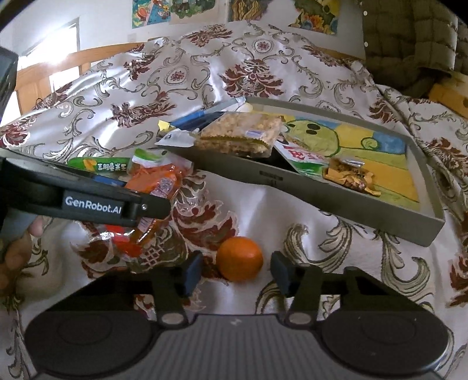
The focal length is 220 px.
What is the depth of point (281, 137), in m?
0.25
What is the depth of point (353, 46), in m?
0.73
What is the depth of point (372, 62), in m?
0.55
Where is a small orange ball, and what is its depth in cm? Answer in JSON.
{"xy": [239, 257], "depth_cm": 14.9}
